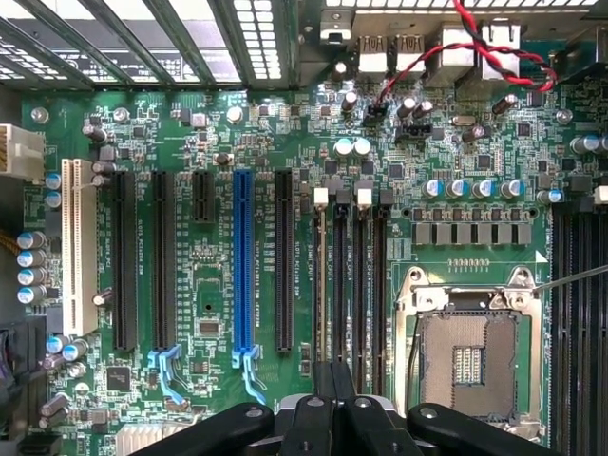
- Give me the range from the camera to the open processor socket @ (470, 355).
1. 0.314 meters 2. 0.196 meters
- 2
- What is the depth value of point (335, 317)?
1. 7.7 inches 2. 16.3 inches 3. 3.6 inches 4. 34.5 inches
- 1
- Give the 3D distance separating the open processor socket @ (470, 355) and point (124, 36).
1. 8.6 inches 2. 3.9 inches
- 1
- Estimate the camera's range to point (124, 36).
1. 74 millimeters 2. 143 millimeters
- 2
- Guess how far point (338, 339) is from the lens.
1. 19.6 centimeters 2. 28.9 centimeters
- 1
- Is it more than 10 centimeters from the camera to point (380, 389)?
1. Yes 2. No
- 1
